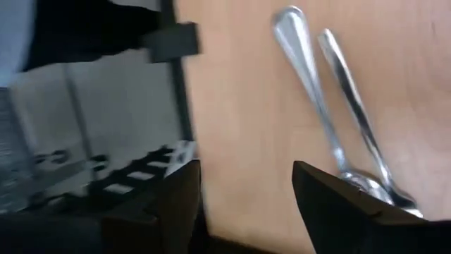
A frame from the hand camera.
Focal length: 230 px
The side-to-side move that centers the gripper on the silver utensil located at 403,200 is 11 centimeters right.
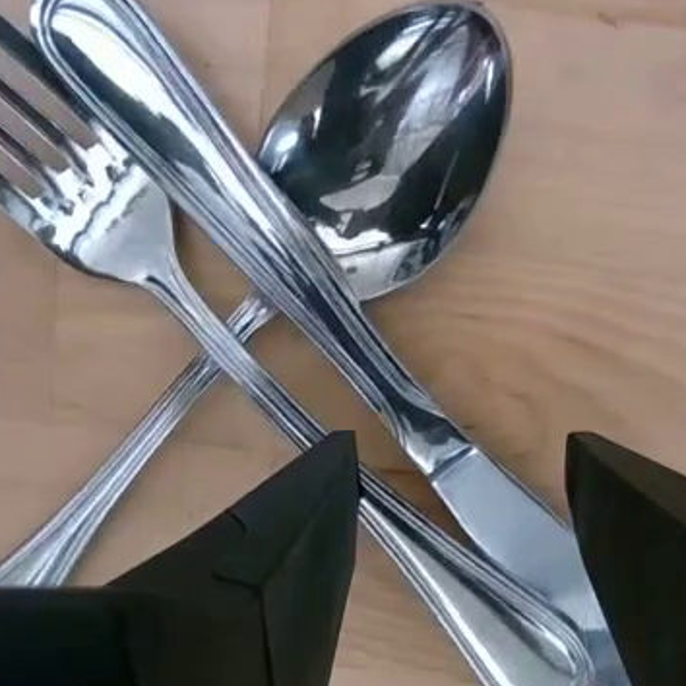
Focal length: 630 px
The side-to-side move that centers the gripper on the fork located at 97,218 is 7 centimeters left.
